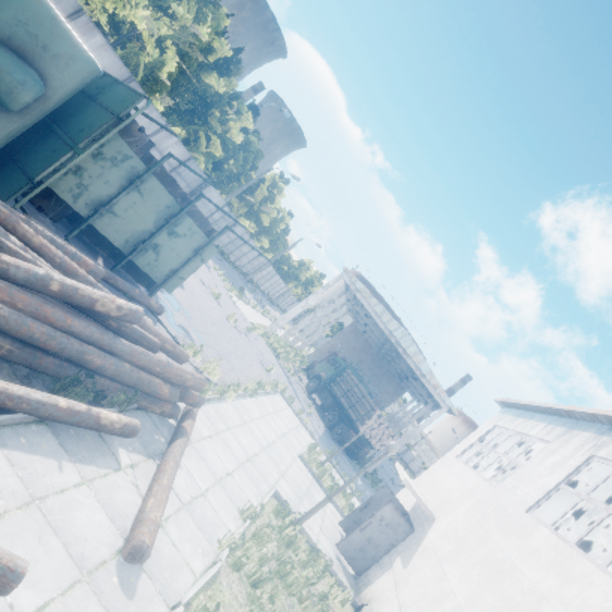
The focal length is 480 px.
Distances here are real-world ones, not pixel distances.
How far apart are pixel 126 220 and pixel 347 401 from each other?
23320 millimetres

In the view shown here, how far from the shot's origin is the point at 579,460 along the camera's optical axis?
10.5m

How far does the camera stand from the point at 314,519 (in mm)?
14940

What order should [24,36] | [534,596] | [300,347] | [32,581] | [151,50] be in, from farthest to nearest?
[300,347], [151,50], [24,36], [534,596], [32,581]

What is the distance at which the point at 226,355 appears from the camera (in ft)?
66.6

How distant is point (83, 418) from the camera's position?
7.06 meters

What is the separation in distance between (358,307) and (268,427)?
27.4 metres

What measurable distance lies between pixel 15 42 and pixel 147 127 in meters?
10.0

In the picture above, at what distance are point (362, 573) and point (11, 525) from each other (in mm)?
12630

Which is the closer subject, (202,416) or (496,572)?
(496,572)

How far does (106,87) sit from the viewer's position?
10869 mm

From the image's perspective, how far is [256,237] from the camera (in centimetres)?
6661

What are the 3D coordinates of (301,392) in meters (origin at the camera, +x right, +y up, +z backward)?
(-0.07, -6.19, -34.19)

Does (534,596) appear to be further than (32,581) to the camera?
Yes

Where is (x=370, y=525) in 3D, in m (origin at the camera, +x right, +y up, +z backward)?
(2.06, -6.78, -14.47)

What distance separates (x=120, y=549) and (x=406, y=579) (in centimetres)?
820

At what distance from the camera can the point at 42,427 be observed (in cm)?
681

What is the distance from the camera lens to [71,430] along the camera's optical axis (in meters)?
7.30

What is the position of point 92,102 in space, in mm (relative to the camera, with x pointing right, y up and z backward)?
(-4307, 4195, -10716)

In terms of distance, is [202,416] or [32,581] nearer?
[32,581]

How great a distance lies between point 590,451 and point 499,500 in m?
2.70

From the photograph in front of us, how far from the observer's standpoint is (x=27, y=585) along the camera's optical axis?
492cm

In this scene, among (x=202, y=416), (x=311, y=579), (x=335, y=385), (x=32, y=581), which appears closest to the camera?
(x=32, y=581)
